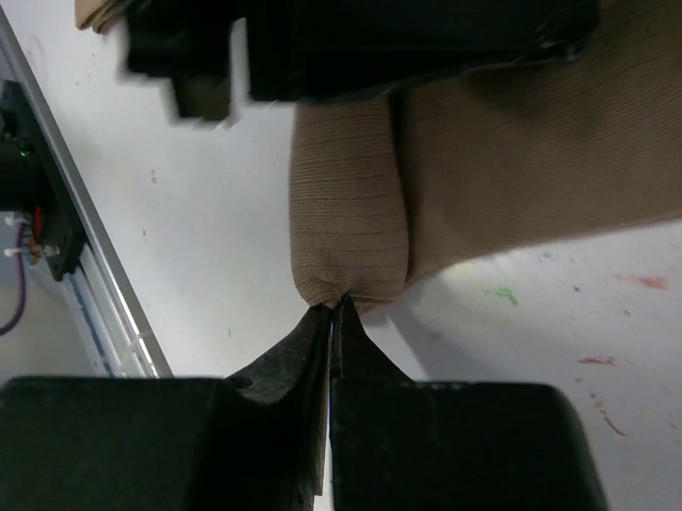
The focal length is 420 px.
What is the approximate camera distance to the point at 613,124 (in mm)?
109

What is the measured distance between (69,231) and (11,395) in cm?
36.4

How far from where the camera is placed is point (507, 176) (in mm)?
128

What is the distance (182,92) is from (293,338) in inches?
2.35

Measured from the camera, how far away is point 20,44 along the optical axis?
39.8cm

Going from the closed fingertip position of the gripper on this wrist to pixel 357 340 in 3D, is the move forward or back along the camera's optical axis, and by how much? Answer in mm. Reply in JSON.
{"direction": "back", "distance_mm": 49}

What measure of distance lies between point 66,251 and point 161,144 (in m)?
0.161

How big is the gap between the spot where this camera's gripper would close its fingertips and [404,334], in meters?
0.031

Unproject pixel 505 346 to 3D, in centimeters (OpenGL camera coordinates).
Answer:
(5.1, -3.1, -13.7)

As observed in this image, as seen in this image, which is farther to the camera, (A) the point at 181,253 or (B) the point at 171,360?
(B) the point at 171,360

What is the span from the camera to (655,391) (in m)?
0.112

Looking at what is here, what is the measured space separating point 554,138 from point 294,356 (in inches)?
3.68

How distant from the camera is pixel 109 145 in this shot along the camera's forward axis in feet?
0.990

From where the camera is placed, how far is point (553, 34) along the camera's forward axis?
97 mm

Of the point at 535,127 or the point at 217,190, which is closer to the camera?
the point at 535,127

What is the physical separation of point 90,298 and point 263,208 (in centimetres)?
23.5

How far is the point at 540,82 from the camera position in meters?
0.118

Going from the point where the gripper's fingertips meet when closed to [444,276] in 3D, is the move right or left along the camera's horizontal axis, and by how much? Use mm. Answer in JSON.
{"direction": "right", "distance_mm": 39}

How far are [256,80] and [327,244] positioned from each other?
6.5 cm

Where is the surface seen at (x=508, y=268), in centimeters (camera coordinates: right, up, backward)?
(5.1, -0.5, -13.3)

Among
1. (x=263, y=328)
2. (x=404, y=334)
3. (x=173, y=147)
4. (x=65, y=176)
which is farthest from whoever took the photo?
(x=65, y=176)

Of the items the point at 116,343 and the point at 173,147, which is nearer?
the point at 173,147

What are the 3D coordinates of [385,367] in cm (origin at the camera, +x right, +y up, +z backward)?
(0.7, -2.3, -8.3)

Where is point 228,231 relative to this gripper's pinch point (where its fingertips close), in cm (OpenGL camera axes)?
(-5.9, 3.0, -7.4)

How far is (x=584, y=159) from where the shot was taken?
4.51 inches

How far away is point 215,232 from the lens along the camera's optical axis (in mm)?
231

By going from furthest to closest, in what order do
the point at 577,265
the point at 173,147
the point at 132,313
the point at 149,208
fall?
the point at 132,313 > the point at 149,208 > the point at 173,147 > the point at 577,265
